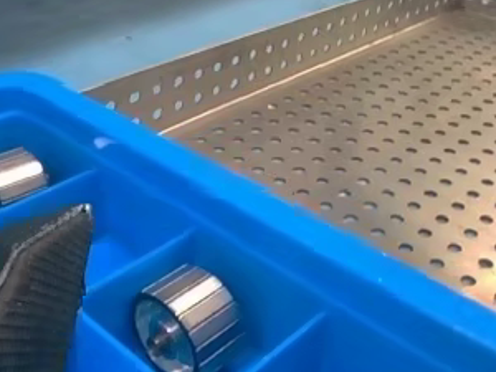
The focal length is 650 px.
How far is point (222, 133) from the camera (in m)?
0.367
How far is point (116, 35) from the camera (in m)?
0.486
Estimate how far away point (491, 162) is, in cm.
34.7
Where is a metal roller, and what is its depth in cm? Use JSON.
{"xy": [187, 316], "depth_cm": 19.5}
